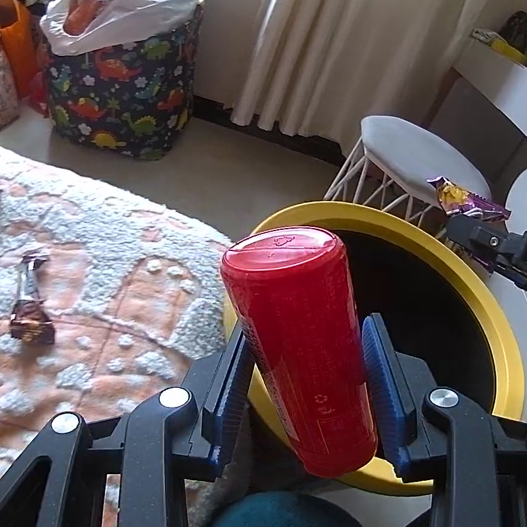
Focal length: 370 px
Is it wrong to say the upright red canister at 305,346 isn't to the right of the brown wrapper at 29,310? yes
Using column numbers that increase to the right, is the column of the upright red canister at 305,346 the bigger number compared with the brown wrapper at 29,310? yes
